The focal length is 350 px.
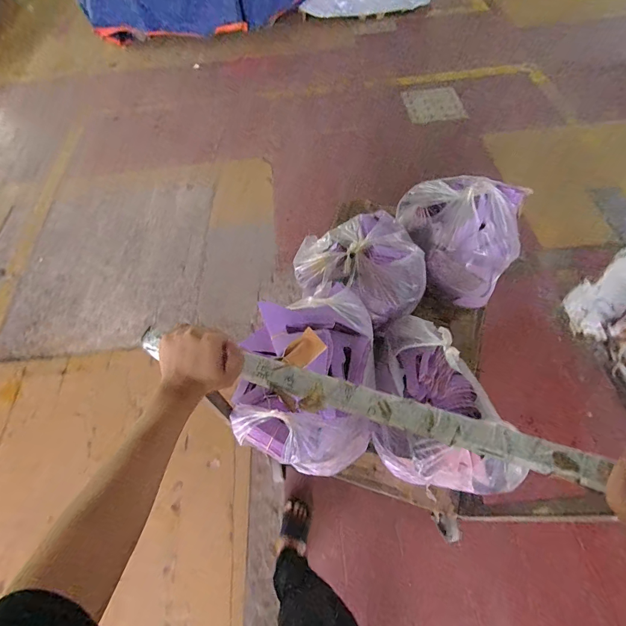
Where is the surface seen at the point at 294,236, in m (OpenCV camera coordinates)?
(-0.104, -0.431, 1.959)

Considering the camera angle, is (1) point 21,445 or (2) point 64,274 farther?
(2) point 64,274

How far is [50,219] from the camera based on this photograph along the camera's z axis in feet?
6.996

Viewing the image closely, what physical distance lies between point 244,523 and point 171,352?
1144 mm

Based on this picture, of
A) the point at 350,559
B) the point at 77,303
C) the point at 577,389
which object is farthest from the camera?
the point at 77,303

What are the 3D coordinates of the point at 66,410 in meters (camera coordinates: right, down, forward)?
(-1.158, 0.460, 1.625)

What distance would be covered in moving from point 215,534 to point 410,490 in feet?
2.516

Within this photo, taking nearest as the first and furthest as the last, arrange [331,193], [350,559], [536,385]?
1. [350,559]
2. [536,385]
3. [331,193]

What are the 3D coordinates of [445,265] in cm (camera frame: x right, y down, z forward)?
(47.1, -16.8, 123.2)

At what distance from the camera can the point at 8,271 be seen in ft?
6.632

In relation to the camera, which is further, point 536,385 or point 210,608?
point 536,385

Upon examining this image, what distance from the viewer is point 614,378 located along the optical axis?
1.445 m

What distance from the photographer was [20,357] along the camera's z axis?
1801mm

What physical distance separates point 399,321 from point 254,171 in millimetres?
1652

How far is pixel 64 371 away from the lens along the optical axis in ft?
5.572

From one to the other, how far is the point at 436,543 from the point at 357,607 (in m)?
0.368

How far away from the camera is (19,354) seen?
1799 millimetres

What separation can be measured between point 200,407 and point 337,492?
0.712 m

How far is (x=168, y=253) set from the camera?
1956mm

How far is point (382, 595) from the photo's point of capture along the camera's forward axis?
1.238 m

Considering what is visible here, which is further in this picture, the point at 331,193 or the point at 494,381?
the point at 331,193

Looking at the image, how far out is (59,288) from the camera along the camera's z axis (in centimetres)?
198.4

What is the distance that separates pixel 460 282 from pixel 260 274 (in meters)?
1.039
